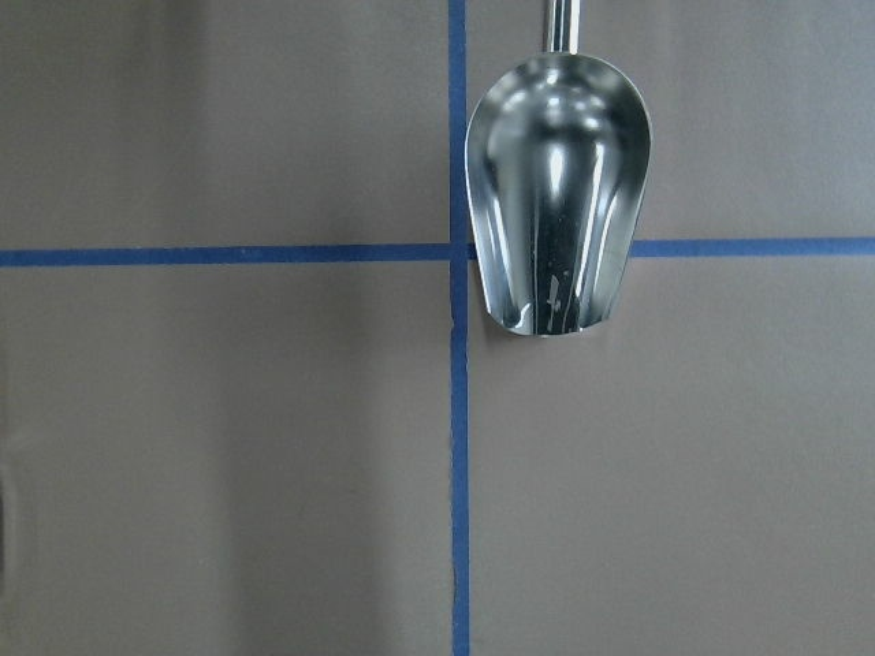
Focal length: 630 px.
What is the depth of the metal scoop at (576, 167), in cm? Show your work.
Actual span ≈ 9.4 cm
Endpoints: (466, 167), (647, 167)
Span in pixels = 647 − 466 = 181 px
Depth = focal length × actual span / span in pixels = 630 × 9.4 / 181 = 32.7 cm
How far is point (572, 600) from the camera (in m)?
0.366
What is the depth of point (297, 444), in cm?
37.1
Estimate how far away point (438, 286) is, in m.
0.370
